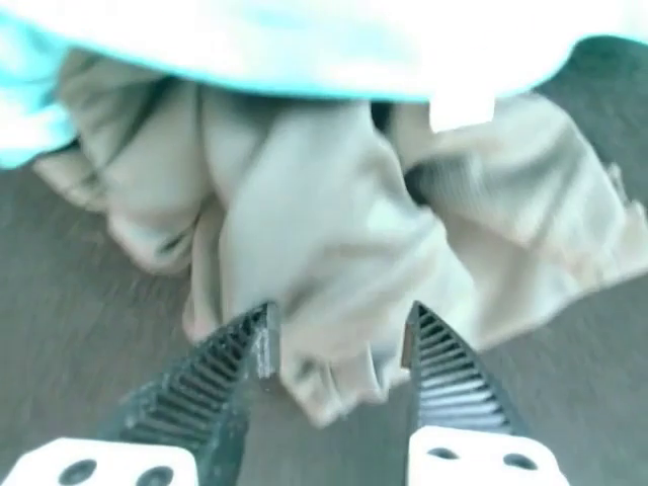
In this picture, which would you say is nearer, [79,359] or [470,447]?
[470,447]

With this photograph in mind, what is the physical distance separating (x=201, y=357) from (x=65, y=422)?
15.0 centimetres

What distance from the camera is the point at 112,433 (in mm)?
78

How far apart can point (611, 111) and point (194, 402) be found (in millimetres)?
156

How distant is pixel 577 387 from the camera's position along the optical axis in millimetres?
166

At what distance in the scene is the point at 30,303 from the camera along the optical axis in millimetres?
203

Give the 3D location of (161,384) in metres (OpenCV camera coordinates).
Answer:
(-0.031, 0.028, 0.089)

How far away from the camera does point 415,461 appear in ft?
0.240

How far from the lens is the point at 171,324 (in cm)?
19.0

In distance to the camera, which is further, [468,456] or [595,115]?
[595,115]

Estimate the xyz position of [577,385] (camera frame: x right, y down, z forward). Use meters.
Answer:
(0.092, 0.052, 0.166)

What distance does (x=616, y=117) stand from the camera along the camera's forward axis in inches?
6.01

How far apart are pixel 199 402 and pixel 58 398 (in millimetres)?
155

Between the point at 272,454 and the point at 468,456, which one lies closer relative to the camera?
the point at 468,456

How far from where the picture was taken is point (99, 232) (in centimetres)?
19.3

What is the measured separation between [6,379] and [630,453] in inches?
10.22

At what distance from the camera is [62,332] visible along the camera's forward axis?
20.1 centimetres
